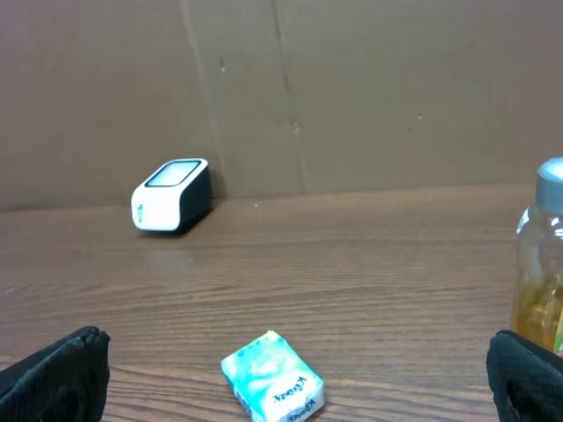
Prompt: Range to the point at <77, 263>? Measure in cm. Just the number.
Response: 57.4

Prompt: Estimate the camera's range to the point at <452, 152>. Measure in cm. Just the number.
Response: 55.8

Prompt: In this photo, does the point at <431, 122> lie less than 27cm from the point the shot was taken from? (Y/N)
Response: N.

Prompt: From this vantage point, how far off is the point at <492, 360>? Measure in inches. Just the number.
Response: 3.6

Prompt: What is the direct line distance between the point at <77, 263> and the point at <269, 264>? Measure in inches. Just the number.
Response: 11.8

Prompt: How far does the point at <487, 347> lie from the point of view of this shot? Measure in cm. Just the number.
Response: 29.9

